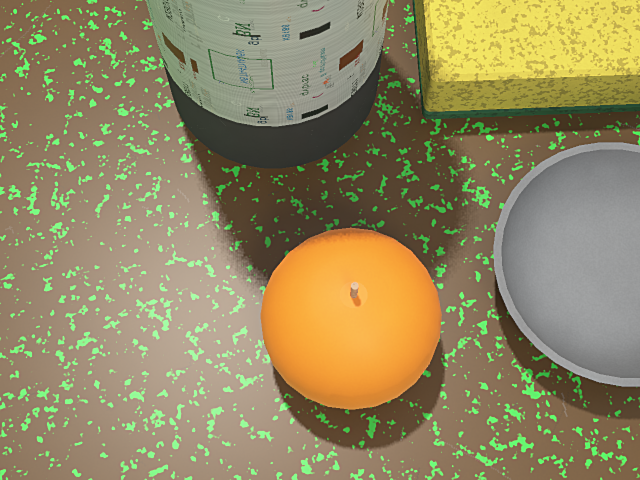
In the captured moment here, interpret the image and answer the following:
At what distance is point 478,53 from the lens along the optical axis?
0.410 meters

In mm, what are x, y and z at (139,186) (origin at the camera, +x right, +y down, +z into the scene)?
(-73, -22, 429)

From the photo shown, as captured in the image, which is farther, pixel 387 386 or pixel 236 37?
pixel 387 386

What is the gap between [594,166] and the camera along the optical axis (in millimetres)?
415

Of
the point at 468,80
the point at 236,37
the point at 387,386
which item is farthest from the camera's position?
the point at 468,80

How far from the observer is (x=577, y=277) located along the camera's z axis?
41.3 cm

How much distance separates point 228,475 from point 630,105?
220 mm

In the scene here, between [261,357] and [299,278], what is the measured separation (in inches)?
2.31

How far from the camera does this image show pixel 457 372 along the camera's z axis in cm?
40.5

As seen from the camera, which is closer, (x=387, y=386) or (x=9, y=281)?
(x=387, y=386)

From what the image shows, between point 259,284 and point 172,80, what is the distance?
0.086m

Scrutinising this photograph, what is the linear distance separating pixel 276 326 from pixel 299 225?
7.2cm

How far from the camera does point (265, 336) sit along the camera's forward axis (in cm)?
37.1

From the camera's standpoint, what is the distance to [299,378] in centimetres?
36.2

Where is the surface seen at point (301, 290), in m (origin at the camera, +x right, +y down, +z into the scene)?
(-0.006, 0.017, 0.357)

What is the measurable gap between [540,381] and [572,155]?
0.088m

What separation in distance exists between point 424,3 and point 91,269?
6.63 inches

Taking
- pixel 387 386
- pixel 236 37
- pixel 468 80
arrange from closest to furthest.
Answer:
pixel 236 37, pixel 387 386, pixel 468 80

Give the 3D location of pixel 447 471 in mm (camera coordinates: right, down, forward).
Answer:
(47, 86, 392)

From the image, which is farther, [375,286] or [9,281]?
[9,281]

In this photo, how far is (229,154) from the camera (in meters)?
0.428

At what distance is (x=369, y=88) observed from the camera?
0.415m

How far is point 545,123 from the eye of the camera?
0.440 meters
